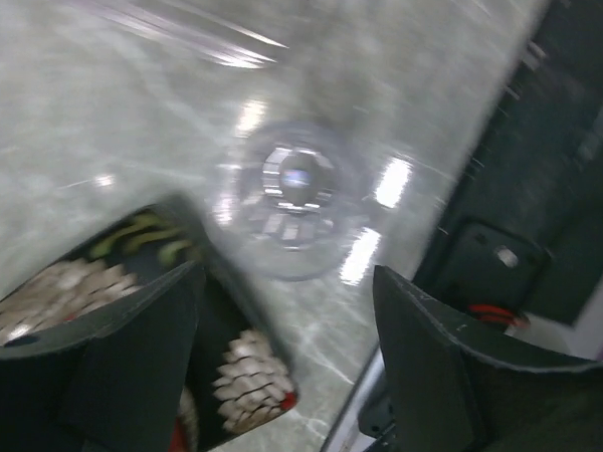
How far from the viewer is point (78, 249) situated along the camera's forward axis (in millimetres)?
287

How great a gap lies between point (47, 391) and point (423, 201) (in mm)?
262

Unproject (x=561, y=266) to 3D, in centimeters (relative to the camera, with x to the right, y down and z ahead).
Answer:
(19.0, 3.0, 28.5)

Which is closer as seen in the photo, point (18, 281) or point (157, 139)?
point (157, 139)

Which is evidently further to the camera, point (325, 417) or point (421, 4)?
point (325, 417)

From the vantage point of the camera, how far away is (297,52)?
0.865 ft

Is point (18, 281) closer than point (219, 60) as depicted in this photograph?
No

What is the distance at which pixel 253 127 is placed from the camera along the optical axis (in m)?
0.278

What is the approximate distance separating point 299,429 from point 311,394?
39mm

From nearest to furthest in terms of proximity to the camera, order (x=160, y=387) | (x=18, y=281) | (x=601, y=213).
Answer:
(x=160, y=387)
(x=601, y=213)
(x=18, y=281)

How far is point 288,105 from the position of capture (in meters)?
0.273

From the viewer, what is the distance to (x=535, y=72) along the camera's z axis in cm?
25.6

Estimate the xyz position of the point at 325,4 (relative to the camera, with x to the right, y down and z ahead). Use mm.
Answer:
(15, -145, 255)

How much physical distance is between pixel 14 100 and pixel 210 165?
150mm

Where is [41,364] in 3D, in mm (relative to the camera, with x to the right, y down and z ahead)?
(-39, 21, 59)

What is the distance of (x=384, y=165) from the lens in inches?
11.03

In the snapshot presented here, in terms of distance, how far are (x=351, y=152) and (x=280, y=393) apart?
0.631 ft

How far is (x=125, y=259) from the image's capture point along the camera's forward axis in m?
0.296

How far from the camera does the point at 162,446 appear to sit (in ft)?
0.355

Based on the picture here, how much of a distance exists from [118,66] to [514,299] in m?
0.333

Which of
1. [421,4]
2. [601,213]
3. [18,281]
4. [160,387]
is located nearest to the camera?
[160,387]

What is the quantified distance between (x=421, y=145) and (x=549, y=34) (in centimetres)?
10.3

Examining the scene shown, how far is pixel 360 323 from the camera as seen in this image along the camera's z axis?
0.315m
